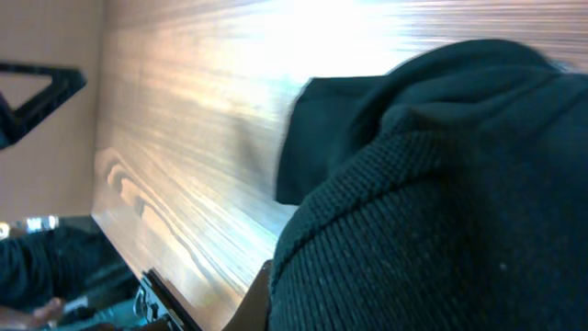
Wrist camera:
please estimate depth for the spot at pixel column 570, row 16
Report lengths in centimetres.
Depth: 18.5 cm.
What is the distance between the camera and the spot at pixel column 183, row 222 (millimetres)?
Its depth is about 507 mm.
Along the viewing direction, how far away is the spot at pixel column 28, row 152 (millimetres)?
It's 710 mm away.
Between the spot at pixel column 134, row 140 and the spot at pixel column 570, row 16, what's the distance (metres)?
About 0.673 m.
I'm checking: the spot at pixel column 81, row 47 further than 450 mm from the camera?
yep
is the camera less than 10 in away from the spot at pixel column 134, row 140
nope
